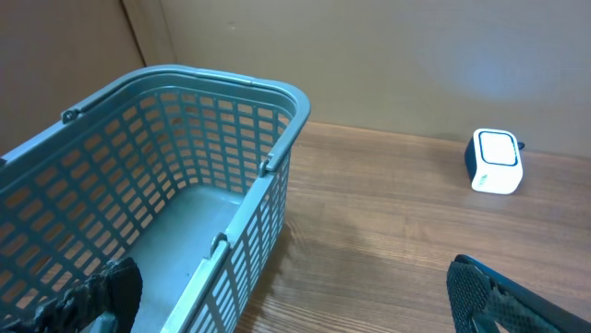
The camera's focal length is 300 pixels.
From this vantage point, how far off is the spot at 199,252 in centimetres? A rough figure will do. Format: JSON

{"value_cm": 53}

Can you measure the spot at 86,35 to the spot at 199,252 in centimetres? A rough figure will do. Format: JSON

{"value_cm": 47}

Need depth of the spot at 289,68 from the camera. Use centimetres. A rough figure will do. Format: JSON

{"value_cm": 76}

Check: the spot at 86,35 nearer than 100 cm to camera? Format: JSON

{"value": true}

how far away is the spot at 182,174 from the camera in this shot
Use centimetres. A rough figure will do. Format: JSON

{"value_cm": 61}

Straight-line distance, the spot at 331,240 to the spot at 500,24 in centimetres? A rough figure will do. Format: JSON

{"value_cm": 54}

What depth does the camera see the spot at 500,24 at in centimetres? A rough figure will do. Format: JSON

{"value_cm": 58}

Please tell me the depth of the spot at 452,48 as seen from the camera. Use centimetres. A rough figure will do. Format: JSON

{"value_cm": 63}

